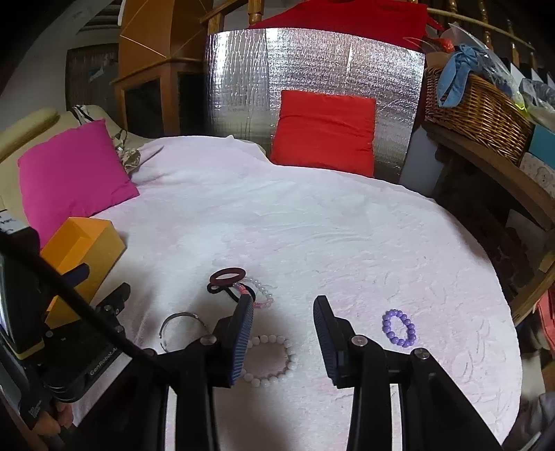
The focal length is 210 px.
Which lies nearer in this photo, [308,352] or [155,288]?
[308,352]

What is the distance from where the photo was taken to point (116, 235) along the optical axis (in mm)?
291

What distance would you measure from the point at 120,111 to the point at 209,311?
46.13 inches

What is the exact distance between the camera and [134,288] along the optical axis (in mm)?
267

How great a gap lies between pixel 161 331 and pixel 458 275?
20.39 inches

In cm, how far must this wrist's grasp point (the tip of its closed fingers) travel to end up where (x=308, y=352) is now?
12.8

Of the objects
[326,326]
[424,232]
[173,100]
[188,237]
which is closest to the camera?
[326,326]

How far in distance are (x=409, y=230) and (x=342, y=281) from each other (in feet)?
0.79

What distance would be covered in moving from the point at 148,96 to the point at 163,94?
106mm

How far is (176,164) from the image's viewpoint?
0.58m

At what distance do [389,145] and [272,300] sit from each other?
92.3 centimetres

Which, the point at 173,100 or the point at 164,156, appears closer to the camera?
the point at 164,156

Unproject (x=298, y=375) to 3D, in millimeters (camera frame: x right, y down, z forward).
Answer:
(19, 141, 197)

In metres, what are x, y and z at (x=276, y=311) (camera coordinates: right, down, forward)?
(-0.005, 0.084, 0.258)

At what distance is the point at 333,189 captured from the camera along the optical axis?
53.3cm

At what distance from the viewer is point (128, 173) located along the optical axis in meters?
0.57

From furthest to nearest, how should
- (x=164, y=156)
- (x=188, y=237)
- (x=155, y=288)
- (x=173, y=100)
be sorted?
(x=173, y=100)
(x=164, y=156)
(x=188, y=237)
(x=155, y=288)

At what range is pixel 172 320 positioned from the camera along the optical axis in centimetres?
23.7

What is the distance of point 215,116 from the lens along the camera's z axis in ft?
3.02

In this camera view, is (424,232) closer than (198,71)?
Yes

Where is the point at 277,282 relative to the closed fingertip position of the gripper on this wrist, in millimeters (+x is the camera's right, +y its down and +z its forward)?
(-6, 17, 164)

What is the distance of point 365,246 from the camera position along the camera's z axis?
36.2 cm

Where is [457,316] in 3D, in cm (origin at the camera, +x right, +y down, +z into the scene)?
(29.3, 12.0, 24.7)

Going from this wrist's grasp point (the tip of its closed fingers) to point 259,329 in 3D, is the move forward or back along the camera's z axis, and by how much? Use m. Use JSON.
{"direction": "forward", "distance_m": 0.109}

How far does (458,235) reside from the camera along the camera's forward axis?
424mm

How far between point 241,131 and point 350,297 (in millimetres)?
985

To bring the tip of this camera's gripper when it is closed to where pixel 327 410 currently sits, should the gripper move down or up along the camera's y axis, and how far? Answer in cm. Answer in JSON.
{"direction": "down", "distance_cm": 13.4}
